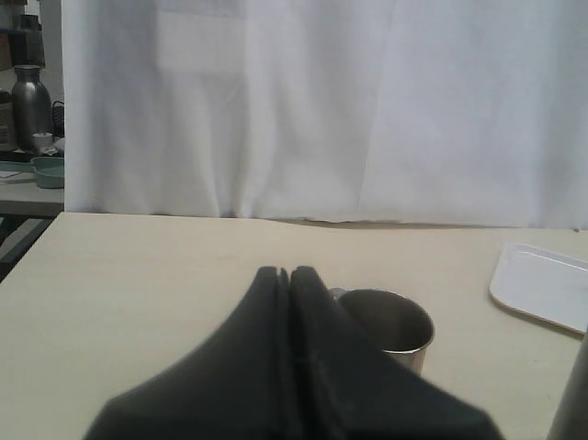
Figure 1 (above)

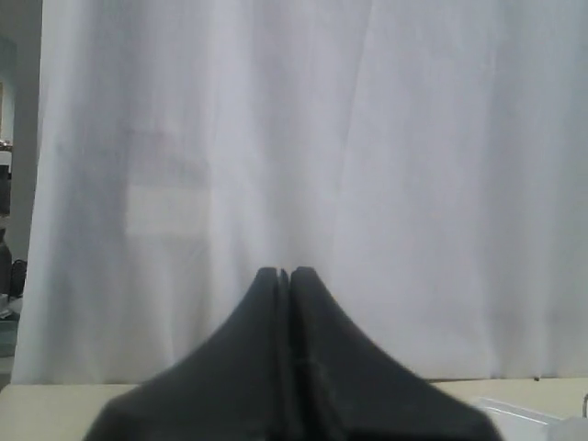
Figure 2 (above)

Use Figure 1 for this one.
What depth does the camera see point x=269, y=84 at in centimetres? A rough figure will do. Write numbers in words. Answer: Sixty-five centimetres.
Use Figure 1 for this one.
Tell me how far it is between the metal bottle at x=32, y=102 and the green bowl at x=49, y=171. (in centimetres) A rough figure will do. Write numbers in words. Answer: Twenty-five centimetres.
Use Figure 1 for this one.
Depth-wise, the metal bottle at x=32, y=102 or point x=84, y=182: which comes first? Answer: Point x=84, y=182.
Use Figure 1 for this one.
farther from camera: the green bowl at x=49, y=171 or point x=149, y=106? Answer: The green bowl at x=49, y=171.
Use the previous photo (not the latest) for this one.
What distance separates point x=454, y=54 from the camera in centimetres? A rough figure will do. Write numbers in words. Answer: Sixty-five centimetres.
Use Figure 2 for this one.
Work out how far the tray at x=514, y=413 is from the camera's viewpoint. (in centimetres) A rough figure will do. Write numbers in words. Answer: Sixty-seven centimetres.
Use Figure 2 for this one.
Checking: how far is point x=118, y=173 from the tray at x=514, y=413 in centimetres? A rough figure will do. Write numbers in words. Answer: Sixty-seven centimetres.
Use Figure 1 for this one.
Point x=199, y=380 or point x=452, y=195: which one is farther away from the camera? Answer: Point x=452, y=195.
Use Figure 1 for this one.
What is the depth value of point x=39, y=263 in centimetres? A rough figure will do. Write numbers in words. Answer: Fifty-six centimetres.
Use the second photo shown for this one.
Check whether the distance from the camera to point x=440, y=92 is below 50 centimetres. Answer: No.
